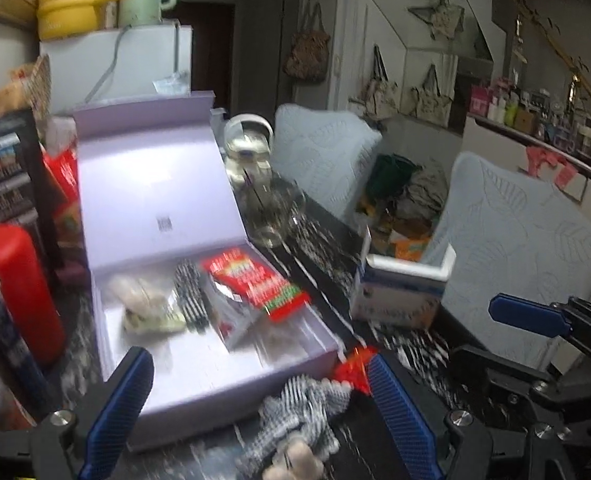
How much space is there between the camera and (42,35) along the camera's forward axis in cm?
61.6

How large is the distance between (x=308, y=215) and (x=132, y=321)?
1.492 ft

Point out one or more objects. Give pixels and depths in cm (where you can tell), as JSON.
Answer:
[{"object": "crumpled red wrapper", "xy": [353, 371], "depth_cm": 31.2}, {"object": "open lavender gift box", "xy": [218, 382]}, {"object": "black-and-white checked strip", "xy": [190, 295], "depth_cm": 38.1}, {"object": "red canister", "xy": [17, 287], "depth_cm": 22.3}, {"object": "red snack packet", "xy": [254, 284], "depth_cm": 36.0}, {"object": "white-and-blue carton", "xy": [402, 287], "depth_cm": 39.3}]

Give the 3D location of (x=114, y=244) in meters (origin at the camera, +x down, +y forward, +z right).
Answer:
(0.003, 0.372, -0.232)

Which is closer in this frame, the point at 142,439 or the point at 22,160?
the point at 142,439

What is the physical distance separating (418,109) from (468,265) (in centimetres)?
210.3

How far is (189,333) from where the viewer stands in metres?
0.358

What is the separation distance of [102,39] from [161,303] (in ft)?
3.018

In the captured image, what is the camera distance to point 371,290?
0.402m

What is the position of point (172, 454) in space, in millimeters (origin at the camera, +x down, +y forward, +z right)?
(191, 227, -105)

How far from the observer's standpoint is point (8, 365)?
19.9cm

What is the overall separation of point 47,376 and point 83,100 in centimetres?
90.3

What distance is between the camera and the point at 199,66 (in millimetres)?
3374

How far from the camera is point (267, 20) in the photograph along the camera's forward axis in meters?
2.904

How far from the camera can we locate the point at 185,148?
0.471 meters

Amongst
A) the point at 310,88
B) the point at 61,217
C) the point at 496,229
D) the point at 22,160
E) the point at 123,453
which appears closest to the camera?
the point at 123,453

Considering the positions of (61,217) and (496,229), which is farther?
(496,229)

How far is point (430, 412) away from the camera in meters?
0.077
